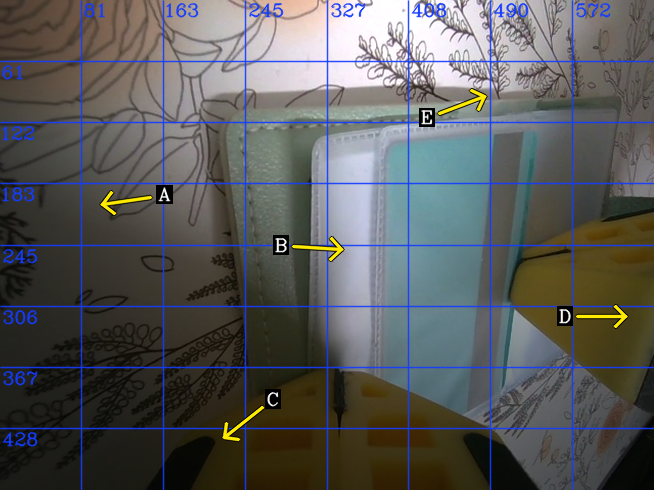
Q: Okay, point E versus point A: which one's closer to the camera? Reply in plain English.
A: Point A.
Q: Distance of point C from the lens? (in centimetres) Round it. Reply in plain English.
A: Its depth is about 6 centimetres.
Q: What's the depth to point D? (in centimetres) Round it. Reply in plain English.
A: It's 9 centimetres away.
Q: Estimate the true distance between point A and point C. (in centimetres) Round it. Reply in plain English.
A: It's about 4 centimetres.
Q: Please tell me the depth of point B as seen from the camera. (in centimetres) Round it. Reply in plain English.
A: Around 9 centimetres.
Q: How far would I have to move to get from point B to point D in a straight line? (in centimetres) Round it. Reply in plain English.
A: Roughly 7 centimetres.
